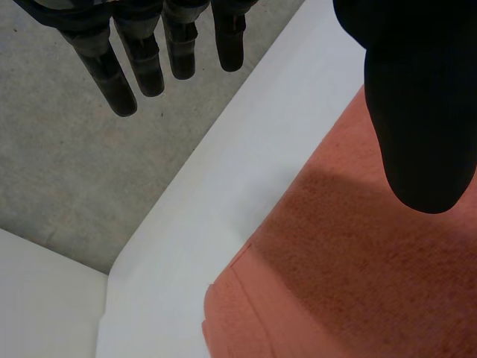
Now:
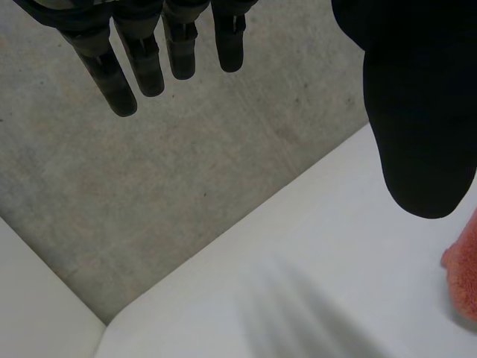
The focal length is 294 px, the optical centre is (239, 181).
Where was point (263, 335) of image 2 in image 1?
[264, 207]
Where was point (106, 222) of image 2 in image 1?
[65, 174]
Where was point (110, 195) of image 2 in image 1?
[58, 143]
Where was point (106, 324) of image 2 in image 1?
[107, 274]
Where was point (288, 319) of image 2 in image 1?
[284, 183]
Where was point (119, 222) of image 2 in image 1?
[80, 170]
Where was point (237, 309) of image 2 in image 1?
[230, 200]
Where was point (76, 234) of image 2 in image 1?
[37, 196]
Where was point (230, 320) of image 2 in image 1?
[227, 211]
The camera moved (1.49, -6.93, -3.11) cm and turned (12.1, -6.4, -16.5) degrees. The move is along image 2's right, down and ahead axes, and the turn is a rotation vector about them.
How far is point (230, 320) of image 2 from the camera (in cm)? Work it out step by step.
In image 1: (227, 211)
Lens distortion: small
With the camera's turn undone = (227, 211) rotated by (-12.1, 6.4, 16.5) degrees = (242, 275)
Shift in y = 275 − 320 = -45 px
Pixels from centre = 275 − 181 = 94 px
Depth = (focal length × move down − pixels from centre × move ahead) / shift = (294 × (-6.93) − 94 × (-3.11)) / (-45) = (-2037.42 − (-292.34)) / (-45) = -1745.08 / (-45) = 38.8 cm
